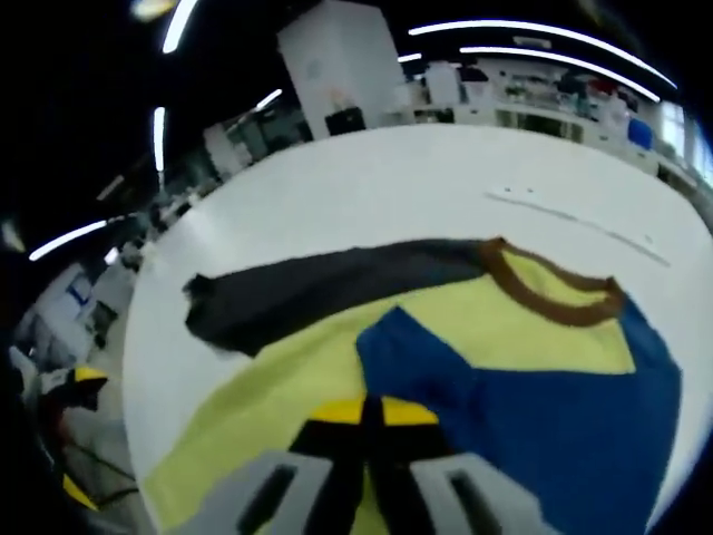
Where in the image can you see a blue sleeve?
(558, 414)

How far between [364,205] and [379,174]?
0.135m

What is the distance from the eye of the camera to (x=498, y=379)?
113 millimetres

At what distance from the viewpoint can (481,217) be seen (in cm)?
23.4

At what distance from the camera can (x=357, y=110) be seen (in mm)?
1943

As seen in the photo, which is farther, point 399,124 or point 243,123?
point 243,123

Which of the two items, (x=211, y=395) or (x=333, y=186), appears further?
(x=333, y=186)

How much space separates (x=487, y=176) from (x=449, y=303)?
0.276 meters

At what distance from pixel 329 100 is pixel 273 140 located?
3.290 meters

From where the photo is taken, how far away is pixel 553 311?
0.127 metres

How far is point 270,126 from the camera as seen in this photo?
413.2 centimetres

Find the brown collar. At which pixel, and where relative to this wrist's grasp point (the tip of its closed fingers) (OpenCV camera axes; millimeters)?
[552,302], offset (124, -46, 3)

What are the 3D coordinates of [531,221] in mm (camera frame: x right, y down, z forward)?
(189, -78, 209)

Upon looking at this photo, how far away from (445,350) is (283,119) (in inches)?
224.29

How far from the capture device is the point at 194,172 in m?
3.686

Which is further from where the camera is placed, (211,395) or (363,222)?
(363,222)

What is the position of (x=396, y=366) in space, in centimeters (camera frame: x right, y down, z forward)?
(1.7, 4.4, 12.7)

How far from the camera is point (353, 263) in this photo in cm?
22.3

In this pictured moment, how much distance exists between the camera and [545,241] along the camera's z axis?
183 mm
